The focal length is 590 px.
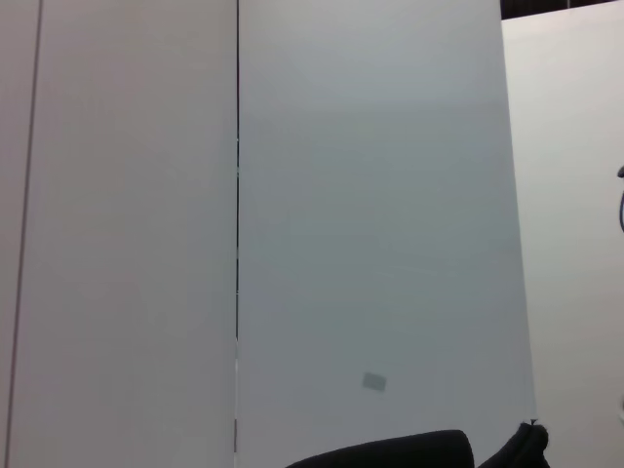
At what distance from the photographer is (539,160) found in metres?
1.959

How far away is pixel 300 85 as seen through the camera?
0.948 m

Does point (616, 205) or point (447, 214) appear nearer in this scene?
point (447, 214)

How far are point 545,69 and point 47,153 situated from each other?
6.031ft

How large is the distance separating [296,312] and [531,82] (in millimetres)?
1505

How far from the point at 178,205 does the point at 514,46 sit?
5.426 ft

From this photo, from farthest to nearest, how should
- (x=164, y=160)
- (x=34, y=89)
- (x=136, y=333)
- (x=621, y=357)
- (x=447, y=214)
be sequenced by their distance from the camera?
1. (x=621, y=357)
2. (x=447, y=214)
3. (x=164, y=160)
4. (x=136, y=333)
5. (x=34, y=89)

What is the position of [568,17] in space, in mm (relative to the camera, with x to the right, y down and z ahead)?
(878, -734, 2000)

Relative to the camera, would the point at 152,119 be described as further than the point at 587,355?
No

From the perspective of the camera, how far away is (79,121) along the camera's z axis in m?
0.602

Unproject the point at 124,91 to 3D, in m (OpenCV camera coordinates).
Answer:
(-0.206, -0.166, 0.680)

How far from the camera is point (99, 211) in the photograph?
61.9cm

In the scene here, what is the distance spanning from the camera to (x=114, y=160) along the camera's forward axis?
25.65 inches

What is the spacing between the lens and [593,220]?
188.6cm

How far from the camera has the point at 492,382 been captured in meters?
0.783

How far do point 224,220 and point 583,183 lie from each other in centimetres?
143.9

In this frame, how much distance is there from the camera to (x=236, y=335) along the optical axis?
884 millimetres
